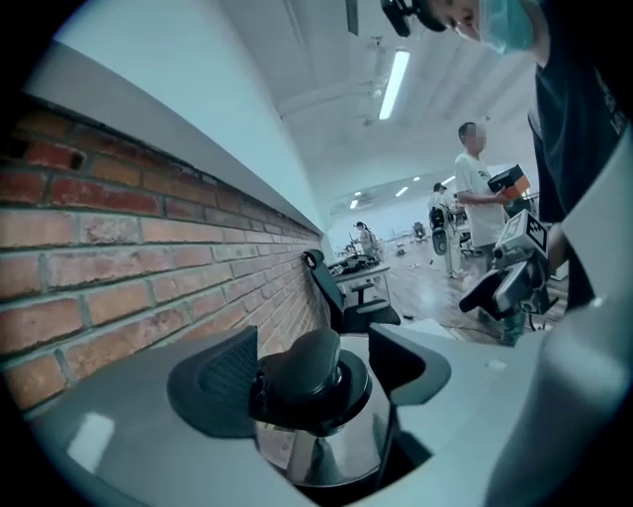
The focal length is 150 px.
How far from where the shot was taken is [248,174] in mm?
420

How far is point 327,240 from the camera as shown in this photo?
292.2cm

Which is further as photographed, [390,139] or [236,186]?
[390,139]

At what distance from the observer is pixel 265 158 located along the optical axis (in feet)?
1.826

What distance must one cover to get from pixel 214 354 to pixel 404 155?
146.70 inches

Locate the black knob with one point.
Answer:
(309, 364)

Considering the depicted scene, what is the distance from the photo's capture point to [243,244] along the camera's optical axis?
509 mm

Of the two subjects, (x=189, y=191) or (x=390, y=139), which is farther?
(x=390, y=139)

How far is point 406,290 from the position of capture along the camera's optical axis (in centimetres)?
234.8

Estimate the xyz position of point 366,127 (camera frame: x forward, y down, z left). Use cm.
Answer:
(210.7, -225.1, -90.1)

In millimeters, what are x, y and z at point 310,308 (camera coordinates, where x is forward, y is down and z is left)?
(1054, 403, 42)

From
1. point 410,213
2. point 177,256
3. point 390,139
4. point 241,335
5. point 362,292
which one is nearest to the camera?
point 241,335

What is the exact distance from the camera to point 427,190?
14.535ft

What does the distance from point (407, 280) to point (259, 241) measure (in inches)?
118.29

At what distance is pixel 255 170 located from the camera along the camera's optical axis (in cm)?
43.4

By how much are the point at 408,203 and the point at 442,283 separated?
12.551ft

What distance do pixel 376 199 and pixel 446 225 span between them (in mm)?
3515

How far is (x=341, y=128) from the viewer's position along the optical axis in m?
2.126
